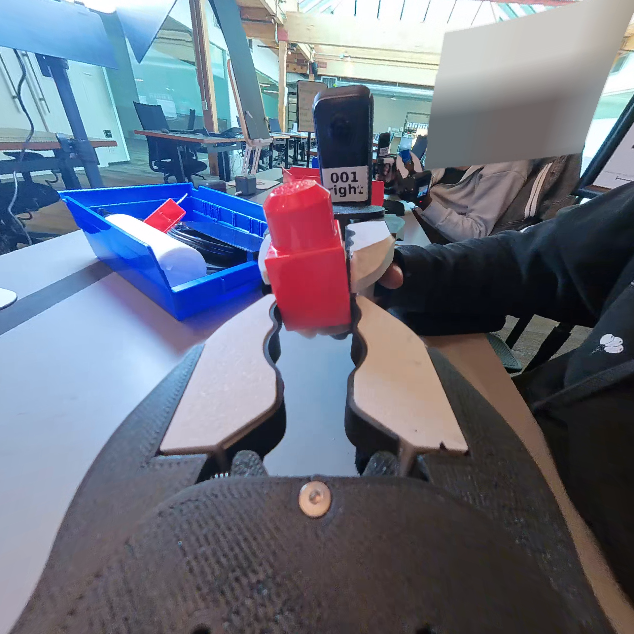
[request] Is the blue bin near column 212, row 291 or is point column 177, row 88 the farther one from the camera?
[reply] point column 177, row 88
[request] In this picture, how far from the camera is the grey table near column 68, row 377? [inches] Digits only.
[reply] 9.9
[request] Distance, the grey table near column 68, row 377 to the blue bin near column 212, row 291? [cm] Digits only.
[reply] 16.0
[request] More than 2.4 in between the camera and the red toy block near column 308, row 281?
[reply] Yep
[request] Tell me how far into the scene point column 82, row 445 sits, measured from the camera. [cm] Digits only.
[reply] 20.2
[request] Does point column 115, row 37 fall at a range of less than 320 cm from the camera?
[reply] Nope
